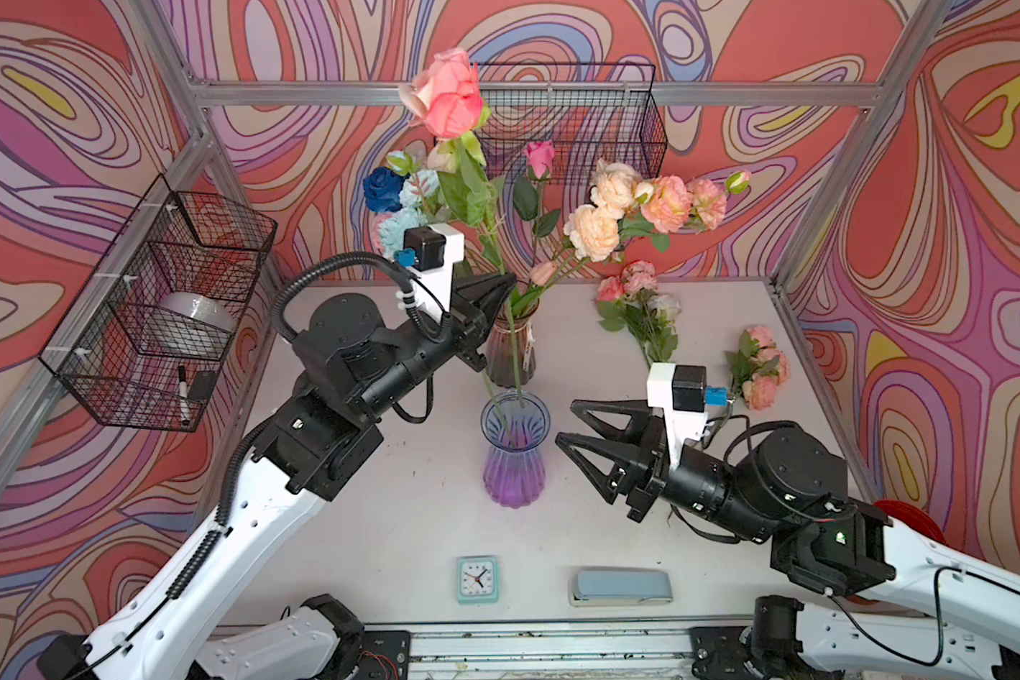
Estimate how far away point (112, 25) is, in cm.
76.1
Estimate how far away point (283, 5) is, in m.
0.836
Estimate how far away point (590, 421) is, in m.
0.543
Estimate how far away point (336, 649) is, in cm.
63.2
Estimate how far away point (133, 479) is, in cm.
78.6
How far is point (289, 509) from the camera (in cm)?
42.2
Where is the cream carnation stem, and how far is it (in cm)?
(592, 231), 71.6 cm
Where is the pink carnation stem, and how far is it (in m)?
(672, 205), 0.706 m
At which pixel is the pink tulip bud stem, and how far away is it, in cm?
(540, 274), 83.2 cm
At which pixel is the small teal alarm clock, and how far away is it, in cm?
(477, 576), 79.8 cm
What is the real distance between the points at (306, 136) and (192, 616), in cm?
85.7
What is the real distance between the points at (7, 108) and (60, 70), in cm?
10.8
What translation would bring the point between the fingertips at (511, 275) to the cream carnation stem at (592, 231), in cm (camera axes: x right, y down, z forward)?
11.1, -7.7, 15.0
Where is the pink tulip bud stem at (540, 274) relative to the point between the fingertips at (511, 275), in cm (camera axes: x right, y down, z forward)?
4.7, -3.1, 26.7
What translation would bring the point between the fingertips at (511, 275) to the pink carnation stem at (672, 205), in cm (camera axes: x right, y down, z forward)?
21.7, -10.9, 14.0
